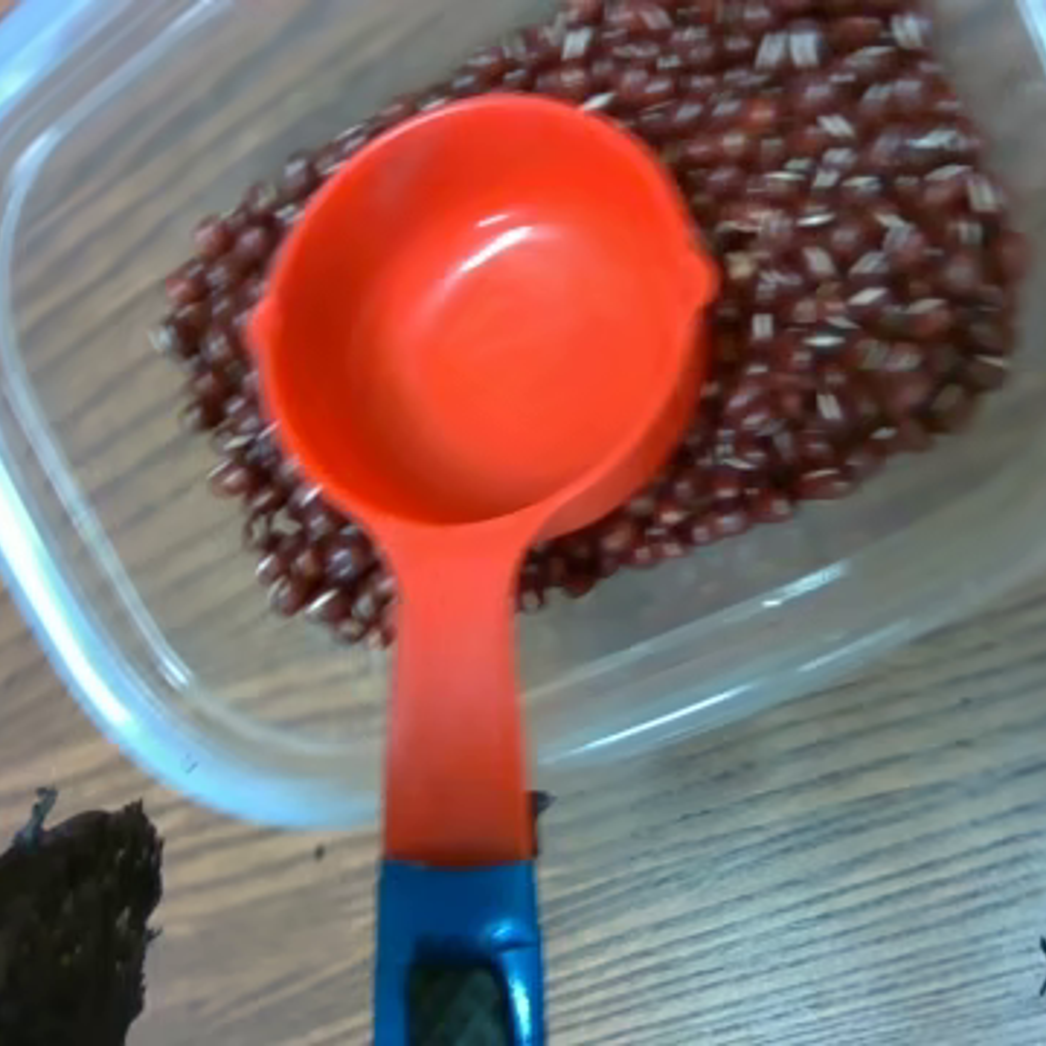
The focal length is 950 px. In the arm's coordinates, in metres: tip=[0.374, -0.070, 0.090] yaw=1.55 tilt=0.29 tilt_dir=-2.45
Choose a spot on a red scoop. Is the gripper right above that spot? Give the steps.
Red scoop: at (477, 318)
Spot straight below the gripper: (720, 596)
Offset right in the picture ≈ -0.037 m
Offset up in the picture ≈ 0.054 m
Picture right, in the arm's axes = (cos(yaw), sin(yaw)) = (cos(1.55), sin(1.55)) = (0.021, 1.000)
Picture up, in the arm's axes = (-sin(yaw), cos(yaw)) = (-1.000, 0.021)
Move = offset right * picture right + offset up * picture up = -0.037 * (0.021, 1.000) + 0.054 * (-1.000, 0.021) = (-0.055, -0.036) m
New position = tip + move = (0.374, -0.070) + (-0.055, -0.036) = (0.319, -0.106) m
Length of the move = sqrt((-0.055)^2 + (-0.036)^2) = 0.066 m
Lined up (within 0.02 m)? 0.066 >= 0.02, so no
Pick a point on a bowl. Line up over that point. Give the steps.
Bowl: at (123, 106)
Spot straight below the gripper: (720, 596)
Offset right in the picture ≈ -0.127 m
Offset up in the picture ≈ 0.097 m
Picture right, in the arm's axes = (cos(yaw), sin(yaw)) = (cos(1.55), sin(1.55)) = (0.021, 1.000)
Picture up, in the arm's axes = (-sin(yaw), cos(yaw)) = (-1.000, 0.021)
Move = offset right * picture right + offset up * picture up = -0.127 * (0.021, 1.000) + 0.097 * (-1.000, 0.021) = (-0.100, -0.125) m
New position = tip + move = (0.374, -0.070) + (-0.100, -0.125) = (0.274, -0.195) m
Length of the move = sqrt((-0.100)^2 + (-0.125)^2) = 0.160 m
Lined up before the move (within 0.02 m)? 0.160 >= 0.02, so no
